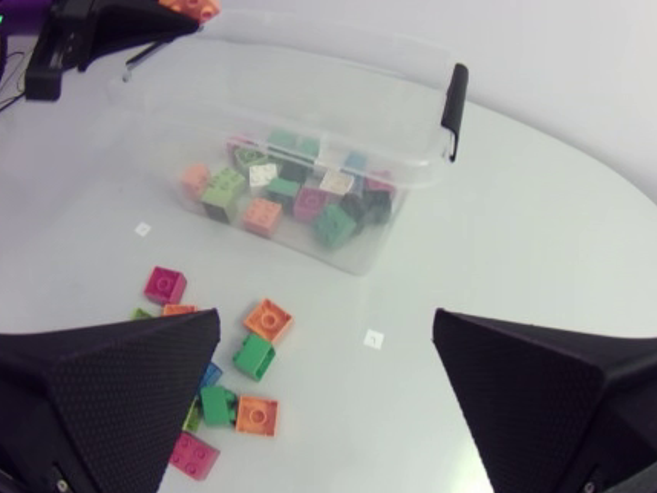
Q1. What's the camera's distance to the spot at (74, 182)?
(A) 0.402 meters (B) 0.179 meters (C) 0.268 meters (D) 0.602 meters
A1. (A) 0.402 meters

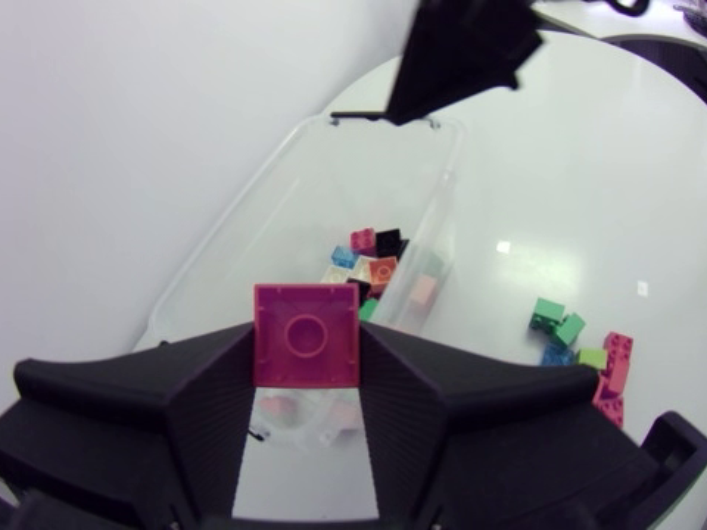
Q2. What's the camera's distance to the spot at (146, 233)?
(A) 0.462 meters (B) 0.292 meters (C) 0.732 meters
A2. (A) 0.462 meters

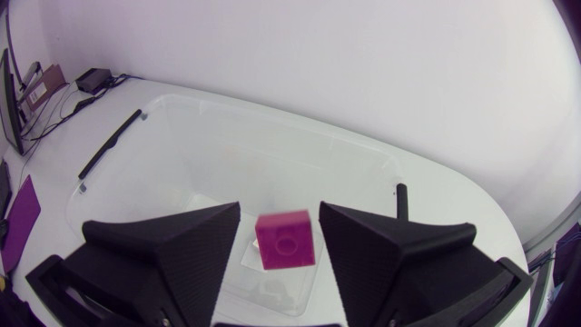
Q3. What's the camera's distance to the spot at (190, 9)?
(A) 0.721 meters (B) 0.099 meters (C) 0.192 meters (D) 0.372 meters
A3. (D) 0.372 meters

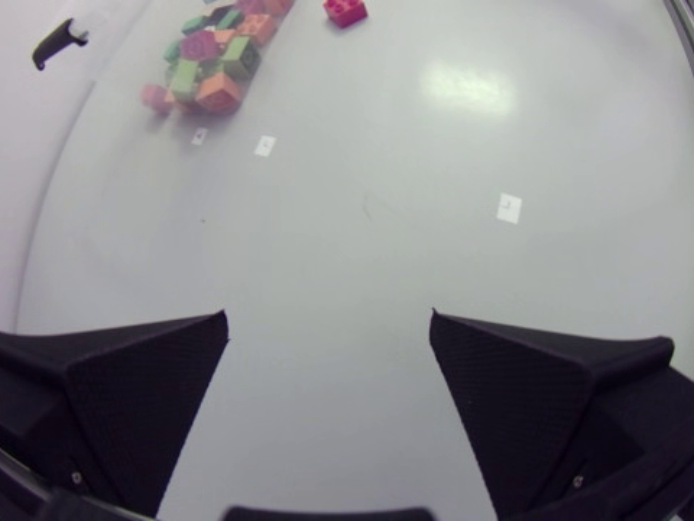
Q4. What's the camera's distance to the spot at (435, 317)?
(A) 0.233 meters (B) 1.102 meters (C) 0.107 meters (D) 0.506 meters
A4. (C) 0.107 meters

